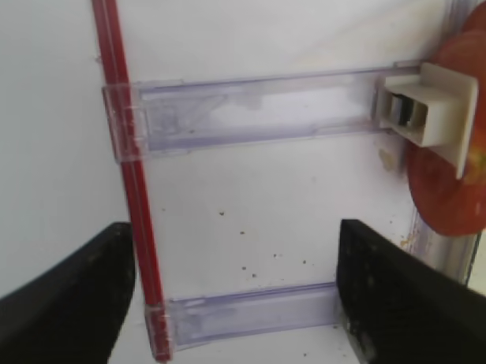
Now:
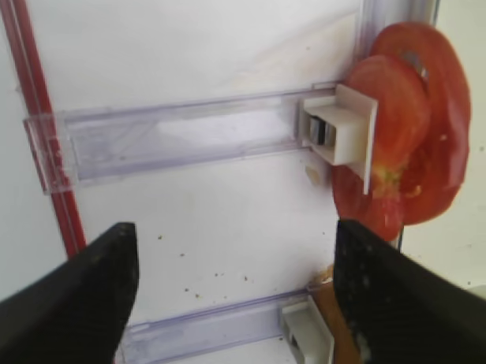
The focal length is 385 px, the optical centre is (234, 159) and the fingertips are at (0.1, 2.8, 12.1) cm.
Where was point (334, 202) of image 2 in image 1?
[409, 188]
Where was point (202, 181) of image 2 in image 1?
[269, 159]
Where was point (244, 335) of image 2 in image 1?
[298, 319]
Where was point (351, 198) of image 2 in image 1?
[432, 185]
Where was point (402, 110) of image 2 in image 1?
out of view
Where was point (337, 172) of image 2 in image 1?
[415, 157]
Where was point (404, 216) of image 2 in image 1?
out of view
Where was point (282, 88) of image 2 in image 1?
[361, 66]
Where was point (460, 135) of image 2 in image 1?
out of view
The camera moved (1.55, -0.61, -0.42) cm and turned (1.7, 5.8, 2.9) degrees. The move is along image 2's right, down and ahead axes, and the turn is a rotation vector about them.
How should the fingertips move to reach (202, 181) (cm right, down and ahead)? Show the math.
In image 1: (269, 159)
Lens distortion: small
Without the rotation = (269, 159) rotated by (-1.7, -5.8, -2.9) degrees = (230, 170)
Parallax in x = 230 - 202 = 28 px
Pixels from centre = 230 - 234 = -4 px
Depth = (focal length * move right - pixels from centre * move ahead) / parallax = (385 * 1.55 - (-4) * (-0.42)) / 28 = (596.75 - 1.68) / 28 = 595.07 / 28 = 21.3 cm
Right of the camera = (x - centre x) * depth / focal length = (202 - 234) * 21.3 / 385 = -1.8 cm
Down from the camera = (y - centre y) * depth / focal length = (181 - 159) * 21.3 / 385 = 1.2 cm
Offset = (right, down, depth) - fingertips = (-1.8, 1.2, 21.3) - (0.1, 2.8, 12.1) = (-1.9, -1.6, 9.2) cm
Would closing now pinch that exact spot? no
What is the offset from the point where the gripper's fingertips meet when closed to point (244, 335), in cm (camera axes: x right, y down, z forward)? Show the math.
In image 1: (298, 319)
Lens distortion: small
Without the rotation = (298, 319) rotated by (-1.7, -5.8, -2.9) degrees = (267, 328)
Parallax in x = 267 - 244 = 23 px
Pixels from centre = 267 - 234 = 33 px
Depth = (focal length * move right - pixels from centre * move ahead) / parallax = (385 * 1.55 - 33 * (-0.42)) / 23 = (596.75 - (-13.86)) / 23 = 610.61 / 23 = 26.5 cm
Right of the camera ~ 0.7 cm
Down from the camera ~ 12.0 cm
Offset = (right, down, depth) - fingertips = (0.7, 12.0, 26.5) - (0.1, 2.8, 12.1) = (0.6, 9.2, 14.4) cm
Would closing now pinch that exact spot? no
